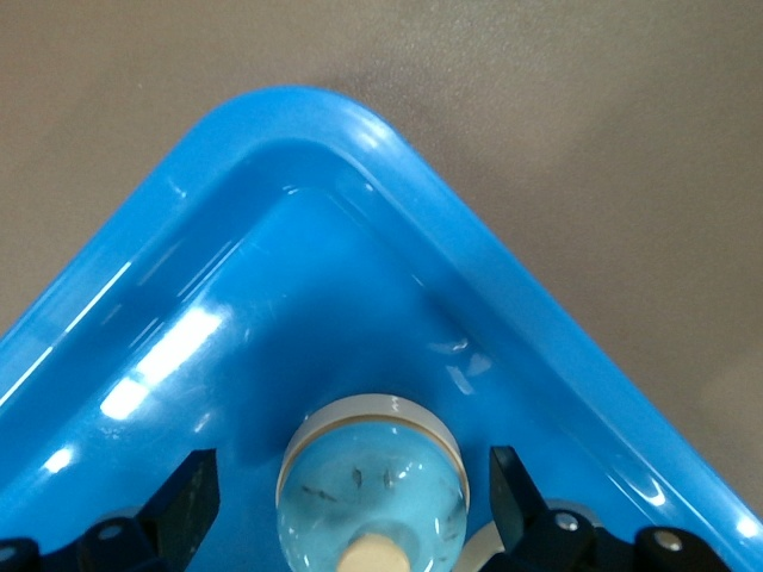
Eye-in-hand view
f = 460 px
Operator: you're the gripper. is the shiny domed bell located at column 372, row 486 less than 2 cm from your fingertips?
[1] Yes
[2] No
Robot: 2
